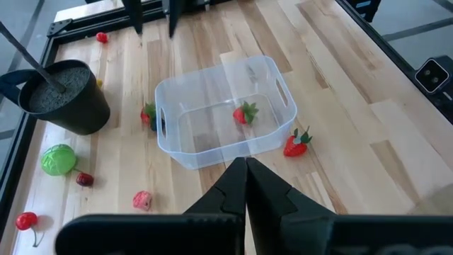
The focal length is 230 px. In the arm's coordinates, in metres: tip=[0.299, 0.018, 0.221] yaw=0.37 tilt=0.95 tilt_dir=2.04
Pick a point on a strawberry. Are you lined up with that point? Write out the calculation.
Strawberry: pixel (296, 148)
Going straight down, the gripper lands at: (262, 242)
Error right in the image: about 0.060 m
Error up in the image: about 0.125 m
Image right, in the arm's axes = (cos(yaw), sin(yaw)) = (cos(0.37), sin(0.37)) = (0.932, 0.362)
Image up, in the arm's axes = (-sin(yaw), cos(yaw)) = (-0.362, 0.932)
Move = error right * image right + error up * image up = 0.060 * (0.932, 0.362) + 0.125 * (-0.362, 0.932) = (0.011, 0.138) m
Goal = tip + move = (0.299, 0.018) + (0.011, 0.138) = (0.310, 0.156) m
Length of the move = sqrt(0.011^2 + 0.138^2) = 0.138 m
Lined up (within 0.02 m)? 0.138 >= 0.02, so no
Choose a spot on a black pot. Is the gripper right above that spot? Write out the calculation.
Black pot: pixel (82, 116)
Going straight down, the gripper lands at: (262, 242)
Error right in the image: about -0.285 m
Error up in the image: about 0.189 m
Image right, in the arm's axes = (cos(yaw), sin(yaw)) = (cos(0.37), sin(0.37)) = (0.932, 0.362)
Image up, in the arm's axes = (-sin(yaw), cos(yaw)) = (-0.362, 0.932)
Move = error right * image right + error up * image up = -0.285 * (0.932, 0.362) + 0.189 * (-0.362, 0.932) = (-0.334, 0.073) m
Goal = tip + move = (0.299, 0.018) + (-0.334, 0.073) = (-0.035, 0.091) m
Length of the move = sqrt((-0.334)^2 + 0.073^2) = 0.342 m
Lined up (within 0.02 m)? 0.342 >= 0.02, so no
